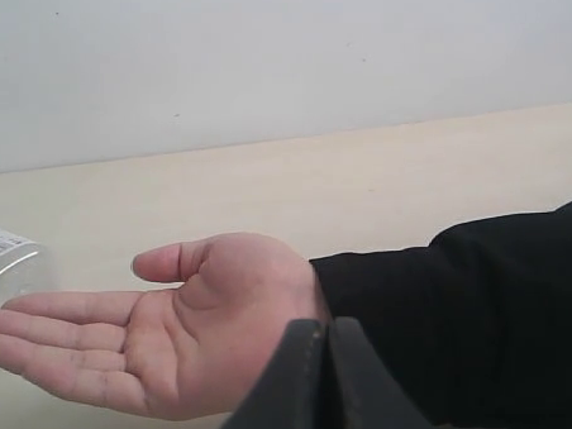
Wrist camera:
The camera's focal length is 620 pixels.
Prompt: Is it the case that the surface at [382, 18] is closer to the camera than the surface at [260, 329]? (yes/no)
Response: no

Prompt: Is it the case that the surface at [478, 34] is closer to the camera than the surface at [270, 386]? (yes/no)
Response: no

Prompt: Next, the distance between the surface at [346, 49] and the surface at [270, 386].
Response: It's about 61.2 cm.

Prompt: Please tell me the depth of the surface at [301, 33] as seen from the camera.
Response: That's 65.5 cm.

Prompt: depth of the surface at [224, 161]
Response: Looks like 67.7 cm.

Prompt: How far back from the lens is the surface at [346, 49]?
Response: Maybe 66.4 cm.

